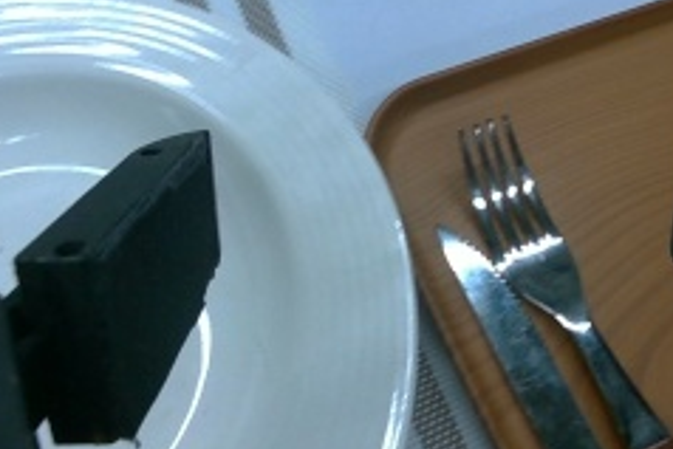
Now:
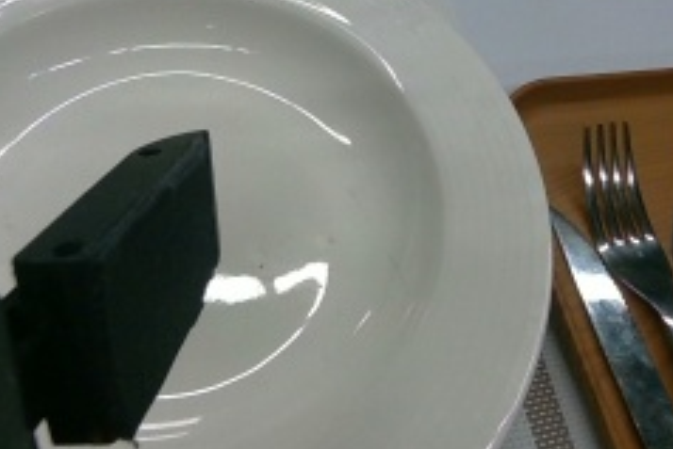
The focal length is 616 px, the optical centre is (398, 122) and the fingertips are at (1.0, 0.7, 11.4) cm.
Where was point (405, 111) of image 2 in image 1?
[246, 165]
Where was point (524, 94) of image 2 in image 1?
[391, 105]
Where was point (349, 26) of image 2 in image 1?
[178, 83]
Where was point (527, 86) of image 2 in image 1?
[393, 95]
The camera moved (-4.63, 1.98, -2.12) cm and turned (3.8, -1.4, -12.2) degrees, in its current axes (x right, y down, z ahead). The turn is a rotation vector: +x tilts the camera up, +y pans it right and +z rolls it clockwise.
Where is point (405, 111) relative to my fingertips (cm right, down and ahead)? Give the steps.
Match in image 1: (246, 165)
Lens distortion: small
Corrected for the turn = (246, 165) rotated by (-3.8, 1.4, 12.2) degrees = (251, 174)
Parallax in x = 251 - 405 = -154 px
Pixels from centre = 251 - 398 = -147 px
Depth = (focal length * move right - pixels from centre * move ahead) / parallax = (616 * (-4.63) - (-147) * (-2.12)) / (-154) = (-2852.08 - 311.64) / (-154) = -3163.72 / (-154) = 20.5 cm
Right of the camera = (x - centre x) * depth / focal length = (405 - 398) * 20.5 / 616 = 0.2 cm
Down from the camera = (y - centre y) * depth / focal length = (111 - 122) * 20.5 / 616 = -0.4 cm
Offset = (right, down, depth) - fingertips = (0.2, -0.4, 20.5) - (1.0, 0.7, 11.4) = (-0.8, -1.1, 9.1) cm
Would closing now pinch that exact spot? no
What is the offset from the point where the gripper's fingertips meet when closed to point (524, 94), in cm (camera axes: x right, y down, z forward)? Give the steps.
Match in image 1: (391, 105)
Lens distortion: small
Corrected for the turn = (391, 105) rotated by (-3.8, 1.4, 12.2) degrees = (405, 146)
Parallax in x = 405 - 524 = -119 px
Pixels from centre = 405 - 398 = 7 px
Depth = (focal length * move right - pixels from centre * move ahead) / parallax = (616 * (-4.63) - 7 * (-2.12)) / (-119) = (-2852.08 - (-14.84)) / (-119) = -2837.24 / (-119) = 23.8 cm
Right of the camera = (x - centre x) * depth / focal length = (524 - 398) * 23.8 / 616 = 4.9 cm
Down from the camera = (y - centre y) * depth / focal length = (94 - 122) * 23.8 / 616 = -1.1 cm
Offset = (right, down, depth) - fingertips = (4.9, -1.1, 23.8) - (1.0, 0.7, 11.4) = (3.9, -1.8, 12.4) cm
Would closing now pinch that exact spot? no
